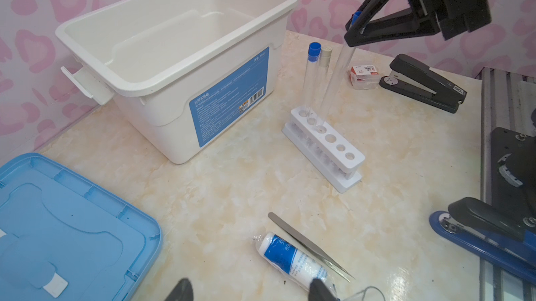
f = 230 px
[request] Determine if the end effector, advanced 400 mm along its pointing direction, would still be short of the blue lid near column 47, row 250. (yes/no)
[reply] No.
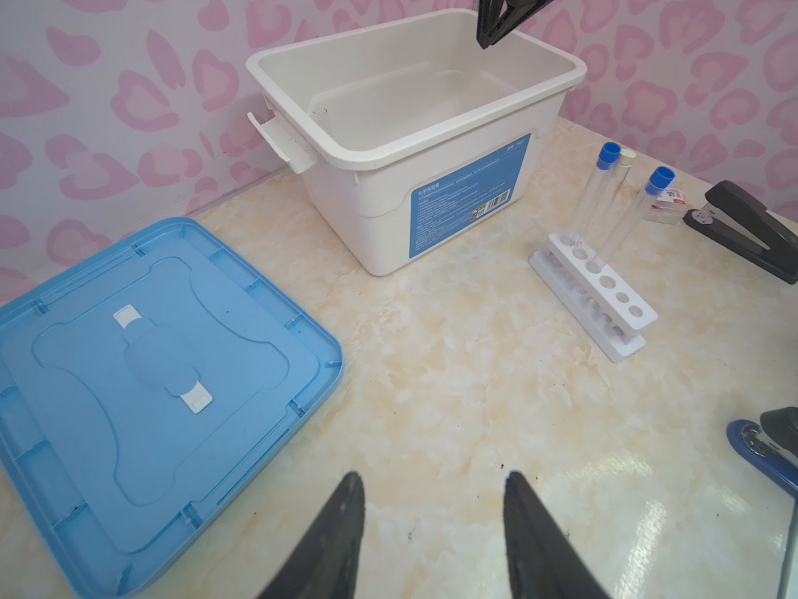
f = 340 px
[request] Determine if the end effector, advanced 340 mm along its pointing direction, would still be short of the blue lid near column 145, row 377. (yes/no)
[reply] No.
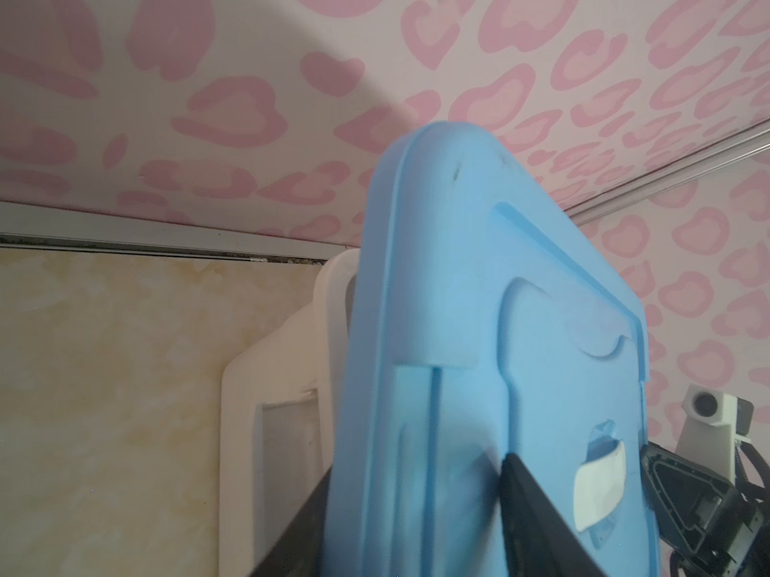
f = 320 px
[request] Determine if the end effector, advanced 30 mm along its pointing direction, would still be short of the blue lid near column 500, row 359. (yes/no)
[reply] No.
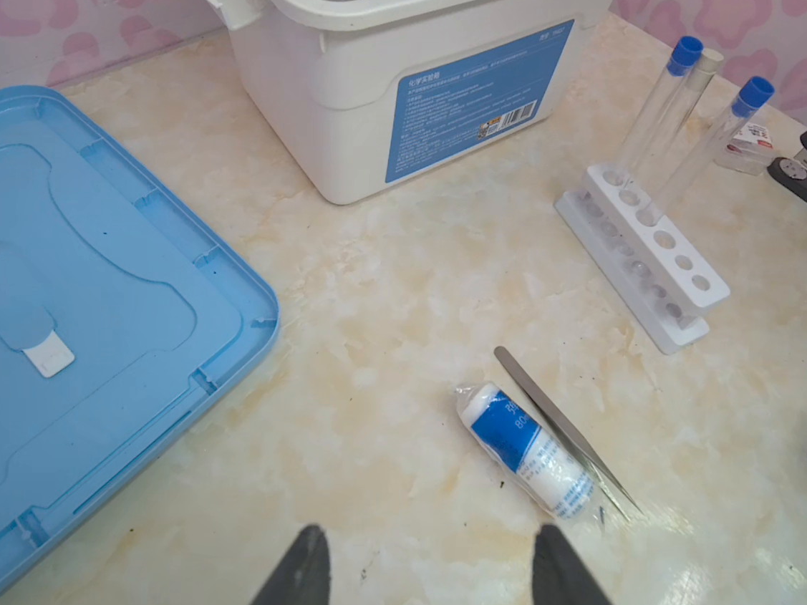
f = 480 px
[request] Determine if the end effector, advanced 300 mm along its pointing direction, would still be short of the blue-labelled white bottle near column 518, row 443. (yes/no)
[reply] No.
